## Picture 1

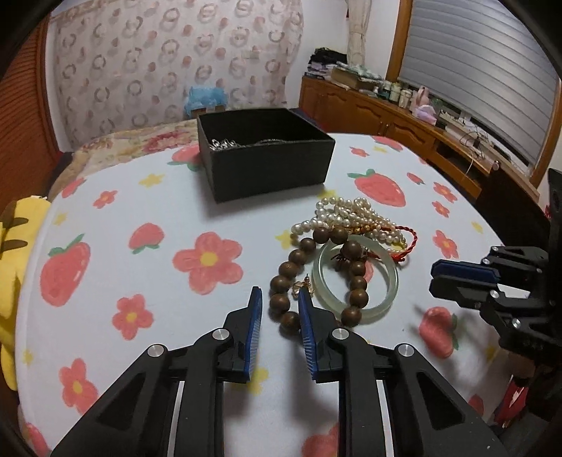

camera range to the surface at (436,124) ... 1095 mm
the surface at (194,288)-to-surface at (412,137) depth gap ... 927 mm
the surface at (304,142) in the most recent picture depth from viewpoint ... 191 mm
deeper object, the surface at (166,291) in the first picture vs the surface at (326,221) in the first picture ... the surface at (326,221) in the first picture
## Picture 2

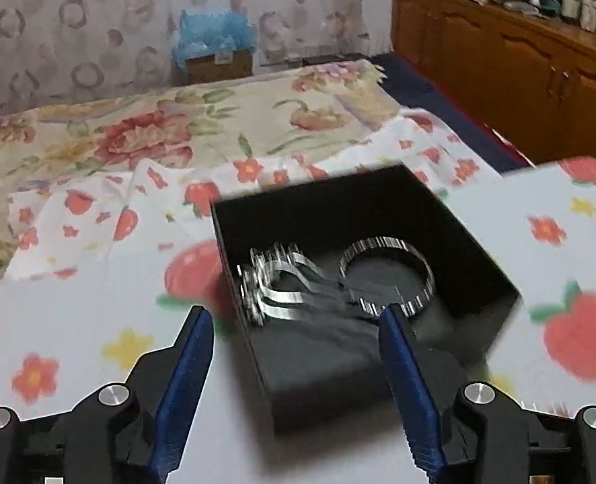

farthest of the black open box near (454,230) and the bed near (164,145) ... the bed
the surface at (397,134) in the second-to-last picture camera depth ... 1164 mm
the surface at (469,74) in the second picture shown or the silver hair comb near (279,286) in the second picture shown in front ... the silver hair comb near (279,286) in the second picture shown
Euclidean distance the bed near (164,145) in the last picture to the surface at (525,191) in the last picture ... 865 mm
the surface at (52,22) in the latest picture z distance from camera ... 1448 mm
